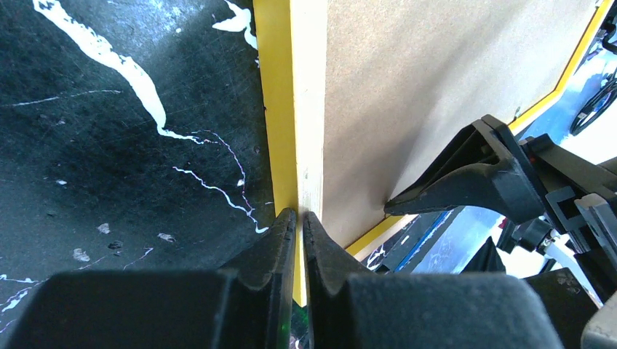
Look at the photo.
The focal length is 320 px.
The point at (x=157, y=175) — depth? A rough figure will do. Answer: The point at (x=157, y=175) sits about 0.11 metres away.
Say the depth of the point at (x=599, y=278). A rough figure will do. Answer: Estimated at 0.13 metres.
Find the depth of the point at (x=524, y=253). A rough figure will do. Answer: Close to 1.03 metres.
